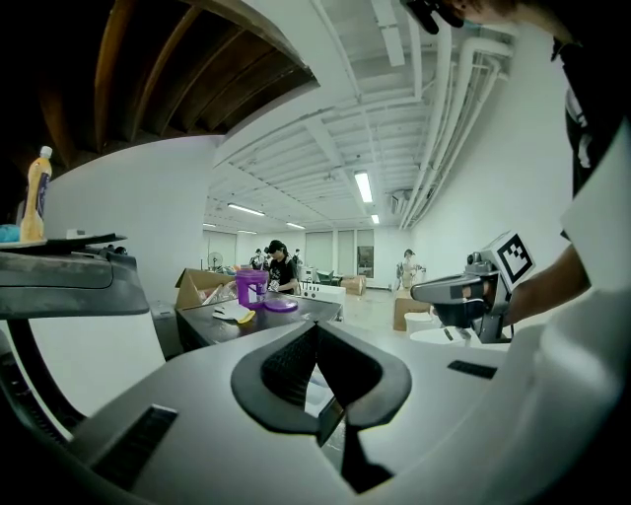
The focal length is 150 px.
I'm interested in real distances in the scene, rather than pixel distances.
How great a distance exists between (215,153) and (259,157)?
2.637 ft

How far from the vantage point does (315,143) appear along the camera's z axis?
69.95 inches

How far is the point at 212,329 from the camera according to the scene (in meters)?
0.39

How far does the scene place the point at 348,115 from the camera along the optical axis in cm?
127.6

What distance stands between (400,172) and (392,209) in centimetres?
151.4

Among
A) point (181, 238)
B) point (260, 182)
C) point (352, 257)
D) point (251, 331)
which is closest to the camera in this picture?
point (251, 331)

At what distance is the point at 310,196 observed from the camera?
145.29 inches

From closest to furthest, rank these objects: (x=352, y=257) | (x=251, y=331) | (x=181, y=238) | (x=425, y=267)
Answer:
(x=251, y=331), (x=181, y=238), (x=425, y=267), (x=352, y=257)

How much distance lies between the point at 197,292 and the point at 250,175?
250.8 cm

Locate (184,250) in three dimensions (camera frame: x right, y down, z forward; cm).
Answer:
(-128.0, -0.9, 120.0)

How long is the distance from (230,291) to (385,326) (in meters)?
2.86

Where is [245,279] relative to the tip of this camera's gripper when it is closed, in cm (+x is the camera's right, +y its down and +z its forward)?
(-31.9, 7.7, 52.5)

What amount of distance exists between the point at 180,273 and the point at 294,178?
240.9cm

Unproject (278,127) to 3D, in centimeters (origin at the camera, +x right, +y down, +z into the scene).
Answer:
(-36.2, -124.2, 122.5)

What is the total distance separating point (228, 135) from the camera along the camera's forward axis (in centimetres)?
131.1

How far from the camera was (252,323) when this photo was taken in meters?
0.49

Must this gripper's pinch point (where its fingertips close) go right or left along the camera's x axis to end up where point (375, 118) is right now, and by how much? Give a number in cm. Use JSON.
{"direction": "right", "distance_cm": 67.3}

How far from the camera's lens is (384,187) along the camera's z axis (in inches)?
117.98

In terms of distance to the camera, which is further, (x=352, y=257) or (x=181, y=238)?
(x=352, y=257)

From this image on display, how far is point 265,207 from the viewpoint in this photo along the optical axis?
4.37 meters

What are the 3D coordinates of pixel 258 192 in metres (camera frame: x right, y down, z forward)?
(-1.345, -1.407, 3.341)

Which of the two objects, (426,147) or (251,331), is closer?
(251,331)

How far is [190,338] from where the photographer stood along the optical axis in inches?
15.38

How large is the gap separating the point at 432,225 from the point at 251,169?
3830mm

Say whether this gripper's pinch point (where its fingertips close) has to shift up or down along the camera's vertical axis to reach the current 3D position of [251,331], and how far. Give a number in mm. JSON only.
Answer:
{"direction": "down", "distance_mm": 208}

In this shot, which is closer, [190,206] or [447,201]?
[190,206]

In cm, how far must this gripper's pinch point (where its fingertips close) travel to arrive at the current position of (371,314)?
370.9
